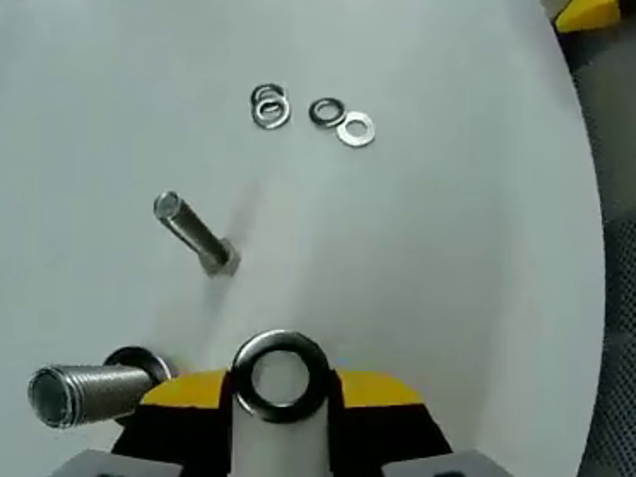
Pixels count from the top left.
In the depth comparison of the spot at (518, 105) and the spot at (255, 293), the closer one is the spot at (255, 293).
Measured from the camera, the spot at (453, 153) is 7 in away.
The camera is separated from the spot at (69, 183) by 6 in.
